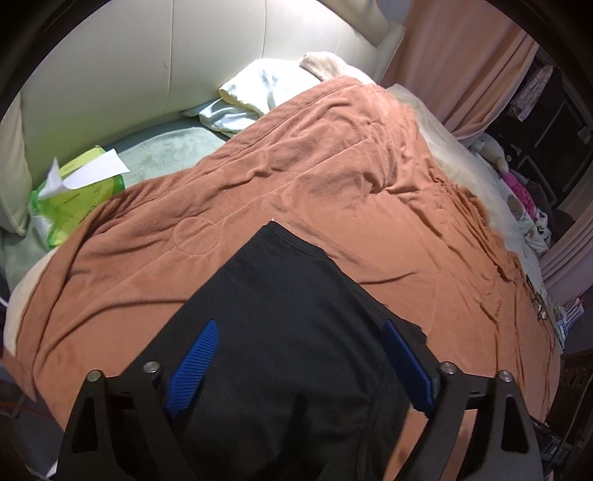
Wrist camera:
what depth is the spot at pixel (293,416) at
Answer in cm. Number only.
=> 15.5
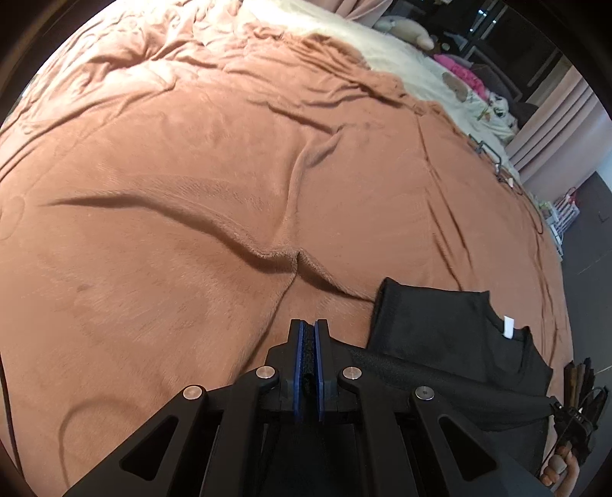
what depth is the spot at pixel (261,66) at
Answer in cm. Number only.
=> 30.5
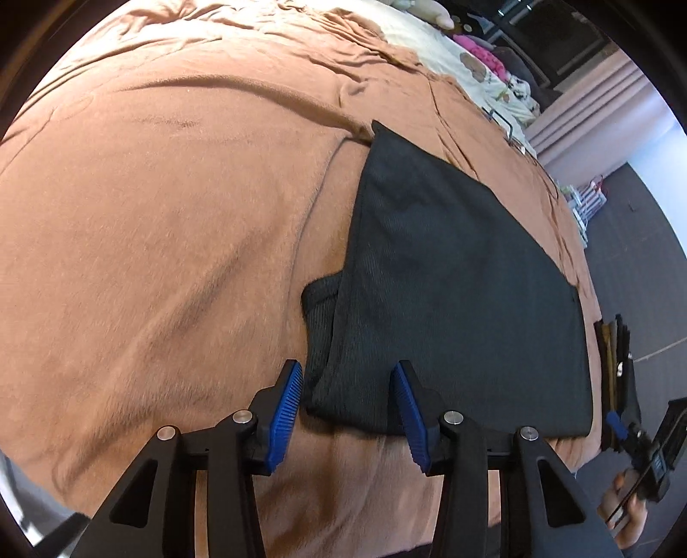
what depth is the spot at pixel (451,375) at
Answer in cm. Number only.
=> 14.4
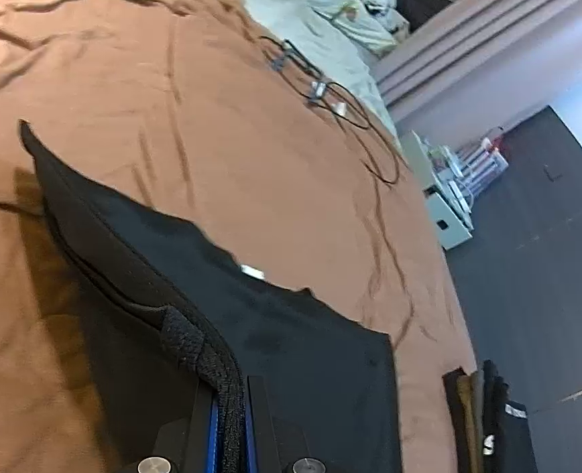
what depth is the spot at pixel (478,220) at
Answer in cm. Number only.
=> 185.8
